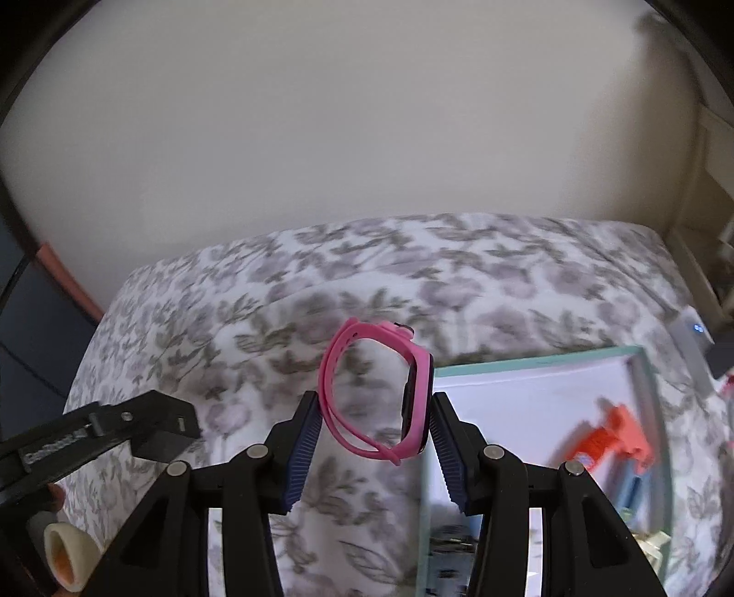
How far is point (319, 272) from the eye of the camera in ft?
1.237

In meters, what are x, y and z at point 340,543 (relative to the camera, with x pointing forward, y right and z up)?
(0.186, -0.027, -0.186)

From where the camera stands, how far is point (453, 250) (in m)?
0.345

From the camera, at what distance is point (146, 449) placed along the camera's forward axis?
0.136m

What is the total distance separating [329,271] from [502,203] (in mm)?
277

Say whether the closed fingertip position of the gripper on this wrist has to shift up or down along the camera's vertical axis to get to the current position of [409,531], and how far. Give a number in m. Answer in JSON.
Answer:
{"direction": "down", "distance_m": 0.132}

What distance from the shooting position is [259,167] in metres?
0.385

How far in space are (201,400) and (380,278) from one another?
0.274 m

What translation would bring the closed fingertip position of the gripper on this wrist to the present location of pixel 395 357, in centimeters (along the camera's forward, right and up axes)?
(14.9, 2.2, 0.2)

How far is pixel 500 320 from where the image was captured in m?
0.273

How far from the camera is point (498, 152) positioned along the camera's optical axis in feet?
1.023

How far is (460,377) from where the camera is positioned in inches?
9.32

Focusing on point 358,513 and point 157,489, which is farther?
point 358,513

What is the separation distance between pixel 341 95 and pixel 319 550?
1.683ft

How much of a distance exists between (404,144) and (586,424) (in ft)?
1.300

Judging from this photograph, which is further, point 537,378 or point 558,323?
point 558,323

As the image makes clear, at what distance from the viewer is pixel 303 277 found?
0.380 m

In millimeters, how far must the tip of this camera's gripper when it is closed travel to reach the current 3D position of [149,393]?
141

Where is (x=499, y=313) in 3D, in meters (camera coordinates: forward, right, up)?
(0.278, 0.134, 0.010)

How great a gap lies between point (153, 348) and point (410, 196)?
0.493 meters

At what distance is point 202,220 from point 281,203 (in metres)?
0.201

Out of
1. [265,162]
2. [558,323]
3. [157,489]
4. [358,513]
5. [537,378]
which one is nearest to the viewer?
[157,489]

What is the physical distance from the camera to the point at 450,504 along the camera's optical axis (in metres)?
0.187

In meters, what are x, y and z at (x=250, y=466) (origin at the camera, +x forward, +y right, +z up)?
(0.066, -0.034, -0.040)

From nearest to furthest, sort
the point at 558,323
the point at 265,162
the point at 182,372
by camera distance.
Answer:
the point at 558,323, the point at 182,372, the point at 265,162

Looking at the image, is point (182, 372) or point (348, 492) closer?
point (348, 492)

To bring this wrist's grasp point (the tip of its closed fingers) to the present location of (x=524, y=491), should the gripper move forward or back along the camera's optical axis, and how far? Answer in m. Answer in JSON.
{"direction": "back", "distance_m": 0.075}
